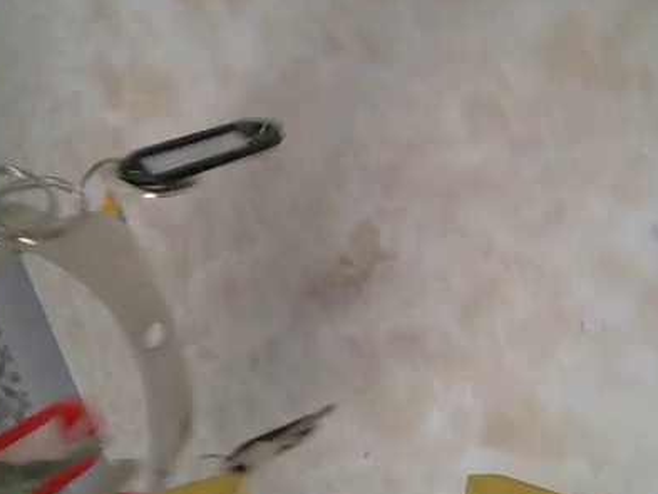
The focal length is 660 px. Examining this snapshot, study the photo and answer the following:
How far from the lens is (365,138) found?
1.098ft

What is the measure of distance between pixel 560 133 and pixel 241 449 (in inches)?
13.81

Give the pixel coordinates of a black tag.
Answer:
(205,151)

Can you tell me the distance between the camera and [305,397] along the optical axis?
425mm

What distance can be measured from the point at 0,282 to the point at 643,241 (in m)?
0.775

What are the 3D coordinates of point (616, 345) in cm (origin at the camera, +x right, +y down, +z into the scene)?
(11.6, 4.0, 26.0)

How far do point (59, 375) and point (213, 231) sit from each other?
451 millimetres

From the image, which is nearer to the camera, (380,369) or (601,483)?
(601,483)

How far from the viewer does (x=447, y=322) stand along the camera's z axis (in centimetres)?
32.3

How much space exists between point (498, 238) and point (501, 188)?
23mm

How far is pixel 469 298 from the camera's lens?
310mm

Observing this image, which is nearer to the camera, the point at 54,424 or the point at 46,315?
the point at 54,424

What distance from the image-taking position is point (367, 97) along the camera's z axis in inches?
12.89

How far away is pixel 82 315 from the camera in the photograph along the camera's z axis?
26.83 inches

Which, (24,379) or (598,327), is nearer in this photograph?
(598,327)

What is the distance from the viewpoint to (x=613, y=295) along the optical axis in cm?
25.6

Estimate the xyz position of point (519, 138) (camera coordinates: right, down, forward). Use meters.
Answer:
(0.079, -0.045, 0.271)

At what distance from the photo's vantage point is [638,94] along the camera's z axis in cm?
23.2
